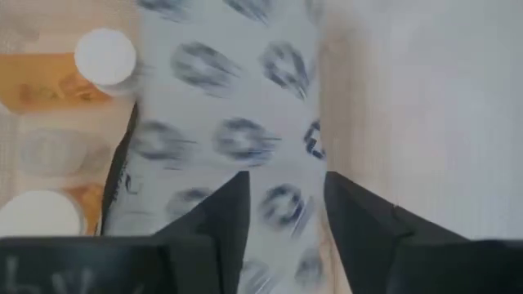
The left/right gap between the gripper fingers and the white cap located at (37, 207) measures 129 mm to the left.
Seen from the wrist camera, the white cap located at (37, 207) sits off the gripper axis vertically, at 22 mm down.
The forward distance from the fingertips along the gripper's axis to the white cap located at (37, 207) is 22 mm.
